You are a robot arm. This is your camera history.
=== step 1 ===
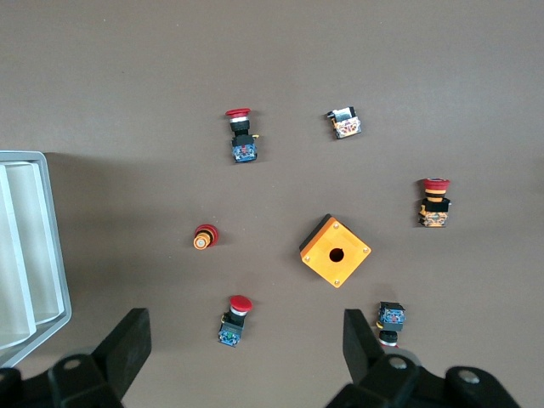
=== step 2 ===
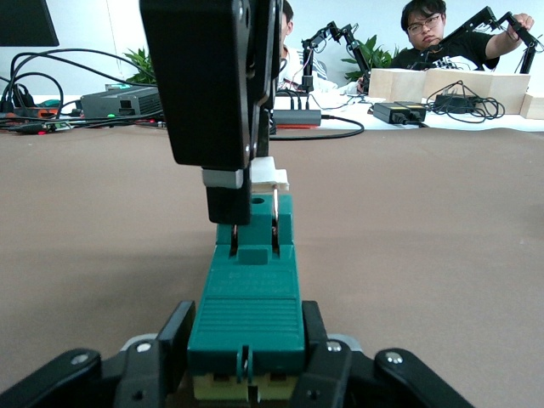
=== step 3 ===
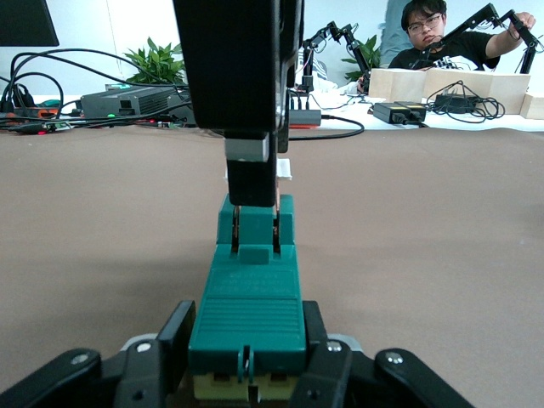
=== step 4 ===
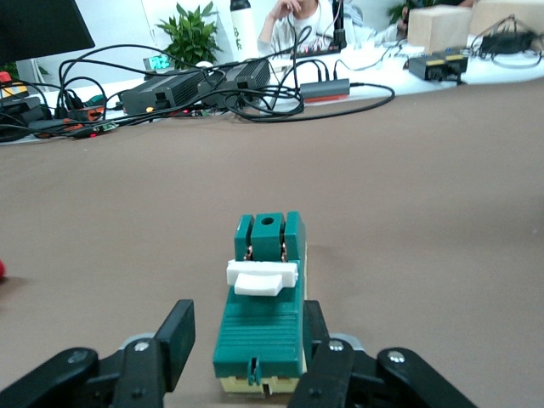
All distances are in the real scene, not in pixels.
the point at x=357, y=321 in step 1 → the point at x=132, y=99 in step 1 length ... 496 millimeters
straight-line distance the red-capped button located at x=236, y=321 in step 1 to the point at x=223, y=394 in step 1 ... 163 millimeters
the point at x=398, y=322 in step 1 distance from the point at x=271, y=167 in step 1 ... 329 millimeters
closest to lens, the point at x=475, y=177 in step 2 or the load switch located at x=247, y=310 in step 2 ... the load switch located at x=247, y=310 in step 2
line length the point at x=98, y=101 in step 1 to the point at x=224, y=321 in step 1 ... 400 millimeters
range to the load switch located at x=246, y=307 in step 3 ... 135 millimeters
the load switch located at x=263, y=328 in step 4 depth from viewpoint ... 171 millimeters
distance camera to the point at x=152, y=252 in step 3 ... 230 millimeters
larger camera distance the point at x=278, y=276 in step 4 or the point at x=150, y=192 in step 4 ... the point at x=150, y=192 in step 4
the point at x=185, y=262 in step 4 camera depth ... 272 millimeters
